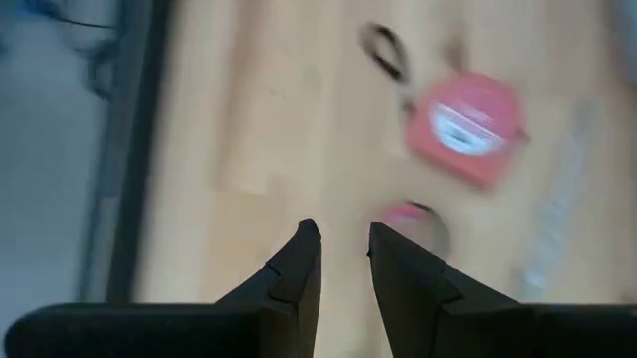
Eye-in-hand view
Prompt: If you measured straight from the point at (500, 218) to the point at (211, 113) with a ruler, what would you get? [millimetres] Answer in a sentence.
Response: A straight line from the point at (500, 218) to the point at (211, 113) would be 218 millimetres long.

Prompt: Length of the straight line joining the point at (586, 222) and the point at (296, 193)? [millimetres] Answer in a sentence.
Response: The distance separating the point at (586, 222) and the point at (296, 193) is roughly 178 millimetres.

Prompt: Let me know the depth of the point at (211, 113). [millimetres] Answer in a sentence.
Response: The point at (211, 113) has a depth from the camera of 254 millimetres.

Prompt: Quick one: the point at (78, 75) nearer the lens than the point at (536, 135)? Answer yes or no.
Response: No.

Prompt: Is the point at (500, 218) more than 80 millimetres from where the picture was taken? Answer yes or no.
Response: Yes.

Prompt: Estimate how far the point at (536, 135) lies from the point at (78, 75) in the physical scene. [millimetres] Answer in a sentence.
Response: The real-world distance between the point at (78, 75) and the point at (536, 135) is approximately 376 millimetres.

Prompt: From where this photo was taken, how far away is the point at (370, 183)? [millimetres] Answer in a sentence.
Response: The z-distance from the camera to the point at (370, 183) is 218 millimetres.

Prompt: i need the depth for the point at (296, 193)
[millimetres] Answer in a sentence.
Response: From the viewpoint of this photo, the point at (296, 193) is 230 millimetres away.

